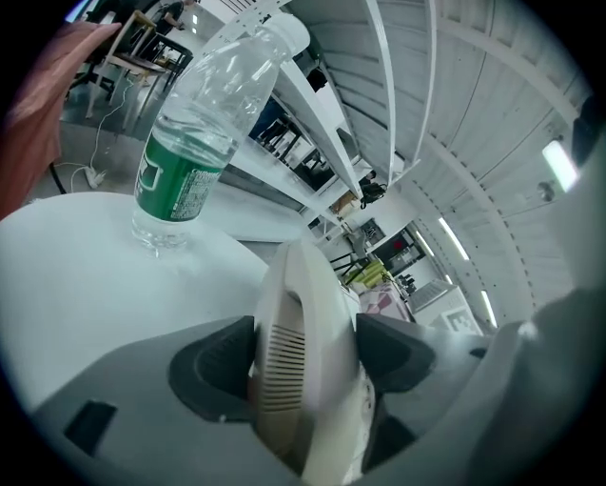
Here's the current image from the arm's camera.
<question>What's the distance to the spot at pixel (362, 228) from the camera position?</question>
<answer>I'd say 4.959 meters.</answer>
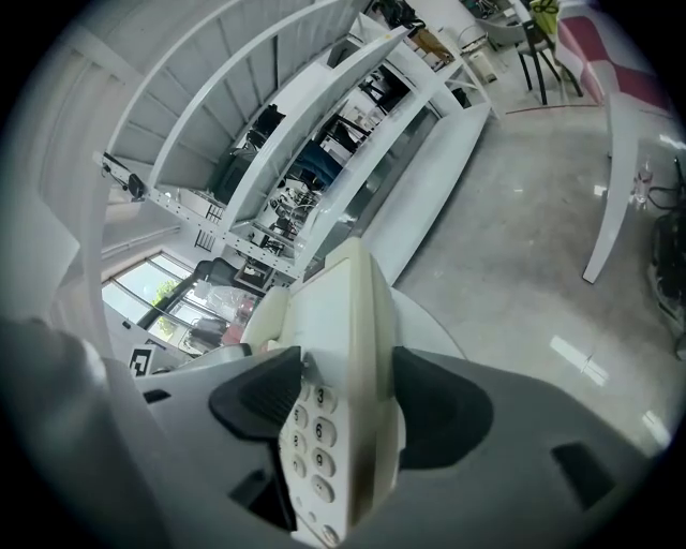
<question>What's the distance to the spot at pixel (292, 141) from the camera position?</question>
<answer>I'd say 0.741 meters.</answer>
